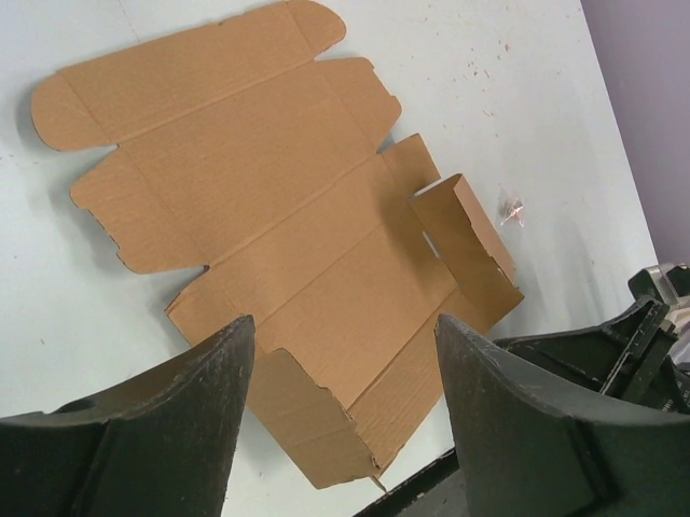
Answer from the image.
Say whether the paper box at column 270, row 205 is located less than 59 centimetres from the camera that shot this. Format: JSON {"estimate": true}
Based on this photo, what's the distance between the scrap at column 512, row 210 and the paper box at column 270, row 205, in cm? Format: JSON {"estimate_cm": 28}
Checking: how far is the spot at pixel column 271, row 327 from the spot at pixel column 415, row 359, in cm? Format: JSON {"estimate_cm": 13}
